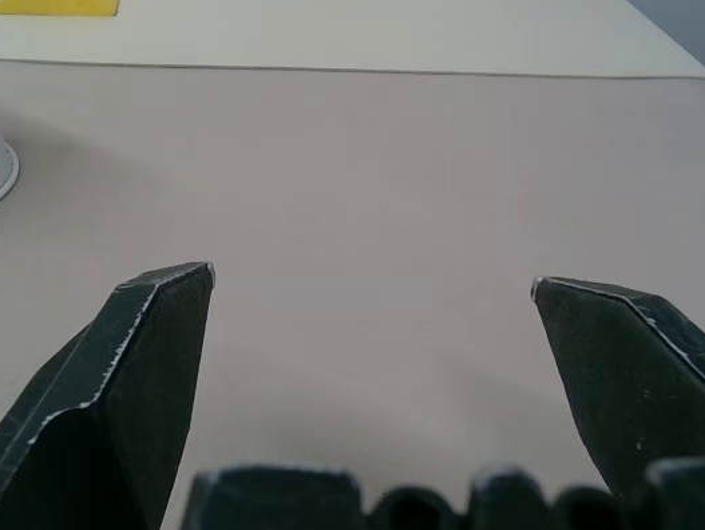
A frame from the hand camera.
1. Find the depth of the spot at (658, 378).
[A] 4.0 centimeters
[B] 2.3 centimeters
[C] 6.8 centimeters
C
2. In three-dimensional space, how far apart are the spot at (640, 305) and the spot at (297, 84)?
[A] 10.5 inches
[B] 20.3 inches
A
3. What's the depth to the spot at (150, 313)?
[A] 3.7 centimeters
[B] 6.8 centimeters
B
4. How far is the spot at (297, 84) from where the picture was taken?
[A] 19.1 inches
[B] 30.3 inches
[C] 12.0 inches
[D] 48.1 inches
C
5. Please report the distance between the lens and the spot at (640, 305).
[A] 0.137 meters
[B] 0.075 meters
B
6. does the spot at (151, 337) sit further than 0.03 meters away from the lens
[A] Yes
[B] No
A
